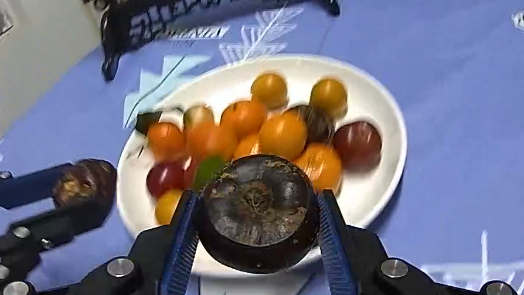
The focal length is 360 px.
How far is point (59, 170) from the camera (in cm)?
19.2
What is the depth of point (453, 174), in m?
0.271
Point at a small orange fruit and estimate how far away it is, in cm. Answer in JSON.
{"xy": [320, 163], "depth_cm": 26.5}
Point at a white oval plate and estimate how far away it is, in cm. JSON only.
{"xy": [362, 197], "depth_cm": 26.2}
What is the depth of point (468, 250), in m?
0.215
